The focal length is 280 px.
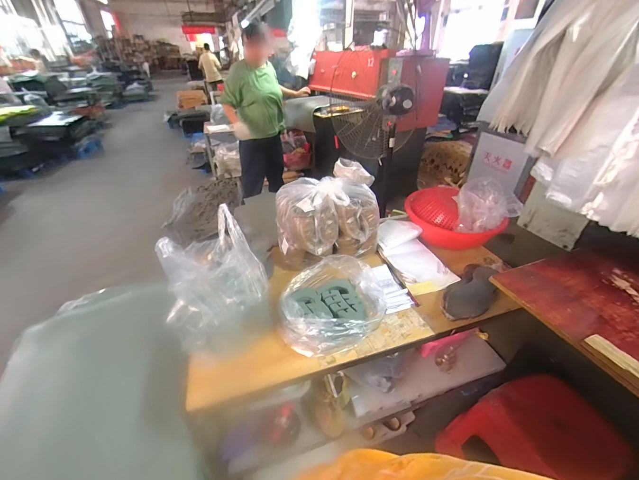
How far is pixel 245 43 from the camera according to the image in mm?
2193

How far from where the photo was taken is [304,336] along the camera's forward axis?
0.79 meters

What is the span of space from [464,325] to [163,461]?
42.42 inches

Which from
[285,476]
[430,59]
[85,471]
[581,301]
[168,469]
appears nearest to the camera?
[581,301]

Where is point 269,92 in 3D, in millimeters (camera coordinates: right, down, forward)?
(-434, -1264, 2371)

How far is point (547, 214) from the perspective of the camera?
36.37 inches

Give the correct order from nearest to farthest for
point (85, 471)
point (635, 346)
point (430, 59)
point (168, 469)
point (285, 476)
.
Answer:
point (635, 346), point (85, 471), point (168, 469), point (285, 476), point (430, 59)

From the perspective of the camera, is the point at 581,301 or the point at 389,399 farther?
the point at 389,399

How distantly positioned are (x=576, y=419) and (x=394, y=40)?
7.815 ft

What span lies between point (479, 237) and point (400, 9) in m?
1.87

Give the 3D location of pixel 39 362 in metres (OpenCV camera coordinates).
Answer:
(-1.014, 0.442, 0.999)

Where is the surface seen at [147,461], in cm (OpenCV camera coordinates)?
(-55.8, 71.9, 89.7)

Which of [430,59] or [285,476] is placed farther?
[430,59]

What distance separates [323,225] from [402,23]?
6.314 ft

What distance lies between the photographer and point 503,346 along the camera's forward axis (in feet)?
4.21

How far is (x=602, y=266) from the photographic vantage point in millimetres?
782

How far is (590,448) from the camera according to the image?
0.77m

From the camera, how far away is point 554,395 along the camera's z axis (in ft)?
2.85

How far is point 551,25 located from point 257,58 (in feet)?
7.25

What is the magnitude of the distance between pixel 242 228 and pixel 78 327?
1.12m

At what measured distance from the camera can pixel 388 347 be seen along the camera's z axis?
2.707 ft

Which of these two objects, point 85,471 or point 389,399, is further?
point 389,399

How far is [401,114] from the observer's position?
5.087 feet
